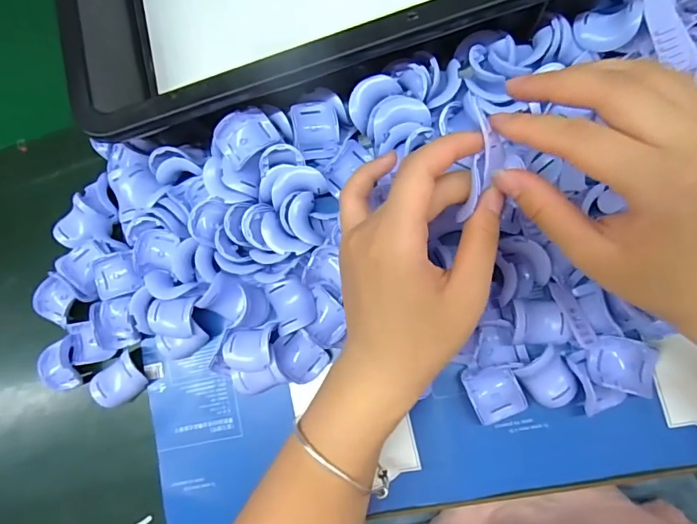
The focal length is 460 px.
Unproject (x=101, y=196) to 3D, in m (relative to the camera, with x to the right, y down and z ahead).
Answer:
(-0.186, -0.049, 0.349)

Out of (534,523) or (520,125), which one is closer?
(520,125)

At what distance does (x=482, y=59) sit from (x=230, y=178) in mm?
182

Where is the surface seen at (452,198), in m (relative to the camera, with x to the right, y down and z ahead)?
(0.051, -0.031, 0.227)

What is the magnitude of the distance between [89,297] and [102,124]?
0.13 m

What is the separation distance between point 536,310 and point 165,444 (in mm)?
276

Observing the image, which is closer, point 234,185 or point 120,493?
point 234,185

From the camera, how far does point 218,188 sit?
1.027 feet

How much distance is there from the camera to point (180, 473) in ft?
1.10

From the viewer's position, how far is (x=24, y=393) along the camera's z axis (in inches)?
14.30

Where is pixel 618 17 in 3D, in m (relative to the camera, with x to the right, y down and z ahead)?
(0.166, -0.150, 0.285)

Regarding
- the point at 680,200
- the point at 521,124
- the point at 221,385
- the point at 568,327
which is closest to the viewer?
the point at 680,200

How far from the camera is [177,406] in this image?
0.34m

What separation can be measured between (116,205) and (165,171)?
0.180 feet

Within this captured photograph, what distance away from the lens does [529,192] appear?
8.54 inches

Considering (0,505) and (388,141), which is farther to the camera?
(0,505)

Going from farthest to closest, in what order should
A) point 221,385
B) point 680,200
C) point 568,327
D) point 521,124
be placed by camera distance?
point 221,385, point 568,327, point 521,124, point 680,200

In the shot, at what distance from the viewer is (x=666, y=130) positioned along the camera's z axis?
18.7cm

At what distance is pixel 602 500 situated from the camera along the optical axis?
36.5 centimetres

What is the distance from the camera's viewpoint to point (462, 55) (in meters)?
0.30

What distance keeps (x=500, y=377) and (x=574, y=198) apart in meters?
0.12

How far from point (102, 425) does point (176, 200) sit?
184 mm

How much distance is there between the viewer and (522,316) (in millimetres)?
281
